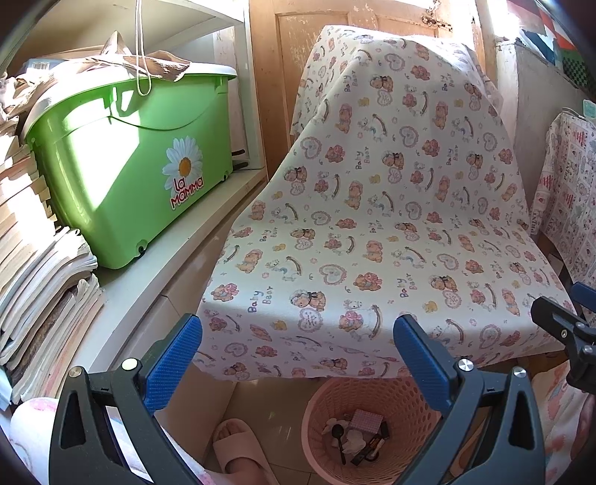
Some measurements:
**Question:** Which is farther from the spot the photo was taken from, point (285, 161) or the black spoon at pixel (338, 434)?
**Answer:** the black spoon at pixel (338, 434)

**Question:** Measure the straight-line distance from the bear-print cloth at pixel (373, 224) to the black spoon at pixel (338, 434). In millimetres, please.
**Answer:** I get 471mm.

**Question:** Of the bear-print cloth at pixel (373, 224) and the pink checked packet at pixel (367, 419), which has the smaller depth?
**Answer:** Closer: the bear-print cloth

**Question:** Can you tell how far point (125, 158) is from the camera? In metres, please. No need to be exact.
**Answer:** 0.22m from the camera.

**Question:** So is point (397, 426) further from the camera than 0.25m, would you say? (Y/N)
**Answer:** Y

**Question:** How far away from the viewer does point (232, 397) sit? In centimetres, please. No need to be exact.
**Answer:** I'd say 50cm.

